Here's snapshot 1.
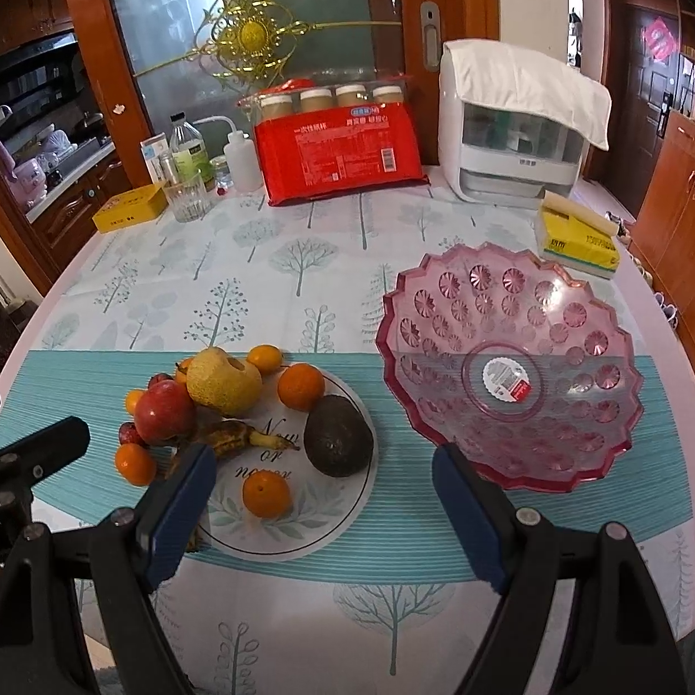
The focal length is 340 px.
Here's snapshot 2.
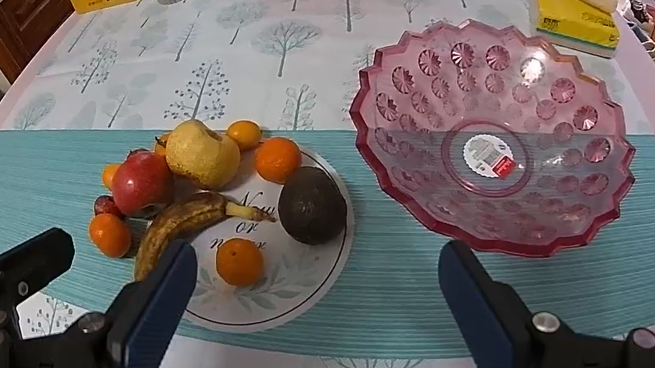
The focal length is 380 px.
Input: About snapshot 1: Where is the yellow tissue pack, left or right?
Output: Left
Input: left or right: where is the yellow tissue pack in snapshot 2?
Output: Right
